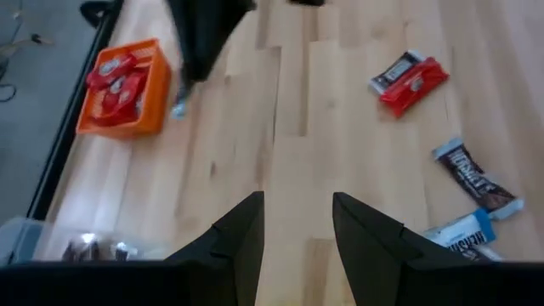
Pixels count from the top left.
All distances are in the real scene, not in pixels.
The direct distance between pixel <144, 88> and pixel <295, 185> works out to 28.4 centimetres.
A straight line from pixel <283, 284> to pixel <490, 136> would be 28.0 centimetres long.
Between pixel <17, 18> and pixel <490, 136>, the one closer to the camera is pixel <490, 136>.
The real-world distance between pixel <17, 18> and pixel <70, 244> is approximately 346.7 centimetres.
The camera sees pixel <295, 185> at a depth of 33.9 centimetres.
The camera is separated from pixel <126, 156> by 42.9 centimetres.
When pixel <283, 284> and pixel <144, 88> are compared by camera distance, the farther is pixel <144, 88>.
